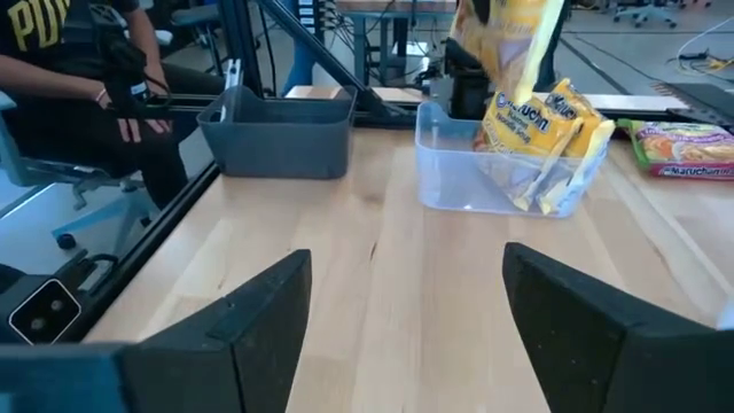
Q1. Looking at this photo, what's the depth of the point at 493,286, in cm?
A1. 34.2 cm

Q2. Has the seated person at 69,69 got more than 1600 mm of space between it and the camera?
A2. No

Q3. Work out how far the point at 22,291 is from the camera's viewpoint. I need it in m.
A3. 0.274 m

